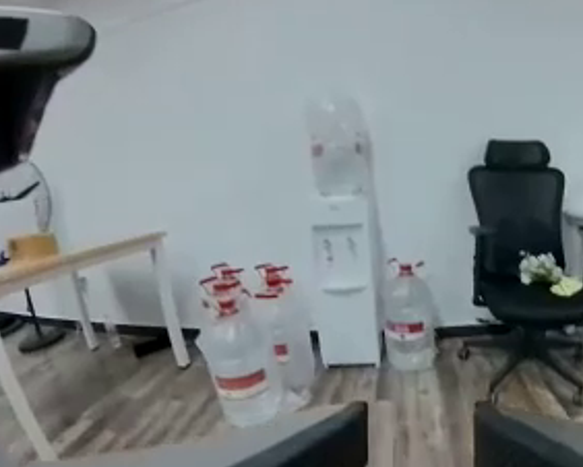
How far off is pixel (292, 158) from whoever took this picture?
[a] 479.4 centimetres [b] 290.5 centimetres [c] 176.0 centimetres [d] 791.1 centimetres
[c] 176.0 centimetres
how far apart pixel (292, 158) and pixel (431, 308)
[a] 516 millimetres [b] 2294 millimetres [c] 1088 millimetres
[c] 1088 millimetres
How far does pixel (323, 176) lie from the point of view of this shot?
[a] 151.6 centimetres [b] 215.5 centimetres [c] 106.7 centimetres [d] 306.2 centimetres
[a] 151.6 centimetres
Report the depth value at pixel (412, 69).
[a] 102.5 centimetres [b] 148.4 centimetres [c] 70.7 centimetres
[b] 148.4 centimetres
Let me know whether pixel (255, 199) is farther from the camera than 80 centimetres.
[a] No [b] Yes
[b] Yes
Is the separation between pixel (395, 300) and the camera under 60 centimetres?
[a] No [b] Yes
[a] No
